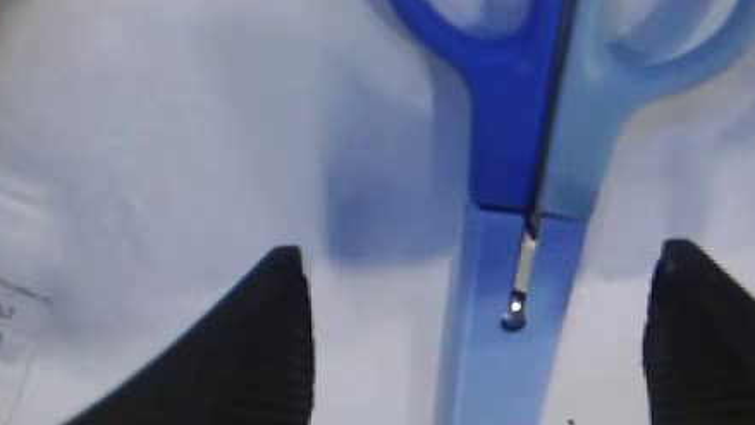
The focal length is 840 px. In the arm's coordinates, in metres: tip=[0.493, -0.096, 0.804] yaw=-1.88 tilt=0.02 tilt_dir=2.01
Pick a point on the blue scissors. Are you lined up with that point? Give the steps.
Blue scissors: at (535, 157)
Spot straight below the gripper: (475, 246)
Error right in the image ≈ 0.009 m
Error up in the image ≈ 0.013 m
Image right, in the arm's axes = (cos(yaw), sin(yaw)) = (cos(-1.88), sin(-1.88)) = (-0.304, -0.953)
Image up, in the arm's axes = (-sin(yaw), cos(yaw)) = (0.953, -0.304)
Move = error right · image right + error up · image up = 0.009 · (-0.304, -0.953) + 0.013 · (0.953, -0.304) = (0.010, -0.013) m
Goal = tip + move = (0.493, -0.096) + (0.010, -0.013) = (0.503, -0.109) m
Distance to move = √(0.010² + (-0.013)²) = 0.016 m
Lined up (within 0.02 m)? 0.016 < 0.02, so yes
